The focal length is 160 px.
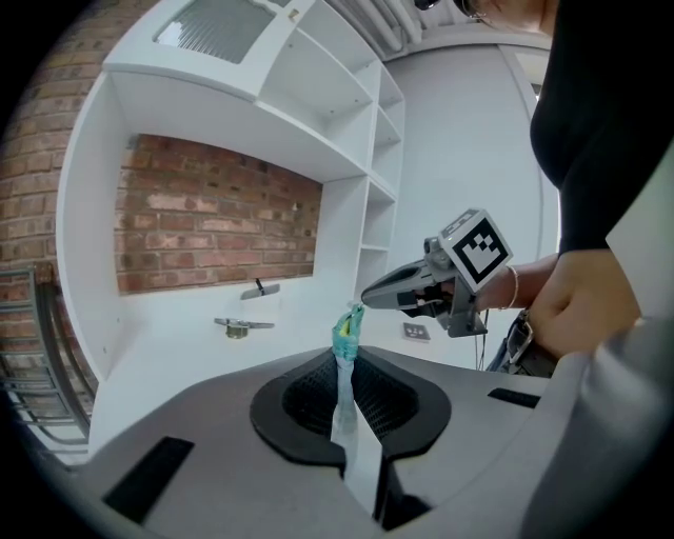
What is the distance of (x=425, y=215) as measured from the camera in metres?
0.742

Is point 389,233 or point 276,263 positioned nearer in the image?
point 276,263

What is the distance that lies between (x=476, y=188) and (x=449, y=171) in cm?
16.6

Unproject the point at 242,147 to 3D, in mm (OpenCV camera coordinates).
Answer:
(-290, -355, 359)

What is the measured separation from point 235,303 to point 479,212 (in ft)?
2.017

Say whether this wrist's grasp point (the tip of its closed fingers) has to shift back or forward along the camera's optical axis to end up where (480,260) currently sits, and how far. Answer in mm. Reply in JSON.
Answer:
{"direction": "forward", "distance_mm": 27}

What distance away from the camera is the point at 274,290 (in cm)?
50.5

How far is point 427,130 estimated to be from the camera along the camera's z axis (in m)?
0.678

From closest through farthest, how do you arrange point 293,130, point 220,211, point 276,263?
1. point 293,130
2. point 220,211
3. point 276,263

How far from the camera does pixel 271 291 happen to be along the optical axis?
508 mm

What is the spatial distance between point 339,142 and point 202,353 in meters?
0.810

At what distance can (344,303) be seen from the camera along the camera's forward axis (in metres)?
0.608

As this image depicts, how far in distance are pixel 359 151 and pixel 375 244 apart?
0.436m

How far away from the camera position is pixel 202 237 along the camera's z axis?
16.58 inches

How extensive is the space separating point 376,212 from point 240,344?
0.776 m

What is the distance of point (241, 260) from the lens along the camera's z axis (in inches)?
21.48

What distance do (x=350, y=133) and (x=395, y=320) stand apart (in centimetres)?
74.5

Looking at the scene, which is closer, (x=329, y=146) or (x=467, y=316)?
(x=467, y=316)

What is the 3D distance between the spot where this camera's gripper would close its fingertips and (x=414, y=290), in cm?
11.5

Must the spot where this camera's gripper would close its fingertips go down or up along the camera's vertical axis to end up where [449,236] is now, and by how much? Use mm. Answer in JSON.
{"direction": "up", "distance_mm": 89}

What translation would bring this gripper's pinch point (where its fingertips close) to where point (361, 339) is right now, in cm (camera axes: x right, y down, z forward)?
(4.9, 14.6, 31.4)

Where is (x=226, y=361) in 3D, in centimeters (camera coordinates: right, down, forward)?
(-23.5, 19.2, 25.9)

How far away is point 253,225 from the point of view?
0.552 metres

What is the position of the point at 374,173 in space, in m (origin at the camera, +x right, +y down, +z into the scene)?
(0.122, -0.354, 0.538)

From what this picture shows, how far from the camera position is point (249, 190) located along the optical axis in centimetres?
50.4

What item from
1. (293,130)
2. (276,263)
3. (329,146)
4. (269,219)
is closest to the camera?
(293,130)

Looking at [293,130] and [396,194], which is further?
[396,194]
